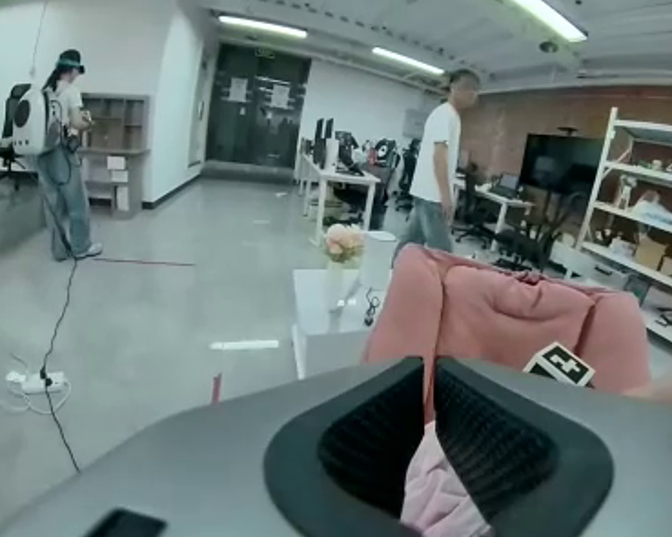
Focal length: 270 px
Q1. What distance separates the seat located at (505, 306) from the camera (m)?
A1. 0.56

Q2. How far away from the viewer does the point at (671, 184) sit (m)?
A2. 1.28

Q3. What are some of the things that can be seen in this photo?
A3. There are two people, a pink upholstered seat, a vase of flowers, desks, office chairs, shelves and a power strip.

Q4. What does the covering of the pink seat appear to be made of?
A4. Soft fabric

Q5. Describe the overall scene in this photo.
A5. This is an indoor office or lab space with a grey floor, ceiling strip lights, and desks and shelves toward the back and right. One person on the left wears headgear and a white backpack-like device, while another in a white T-shirt stands near the desks. In the foreground, a dark gripper is in front of a pink upholstered seat and holds a piece of pale pink cloth.

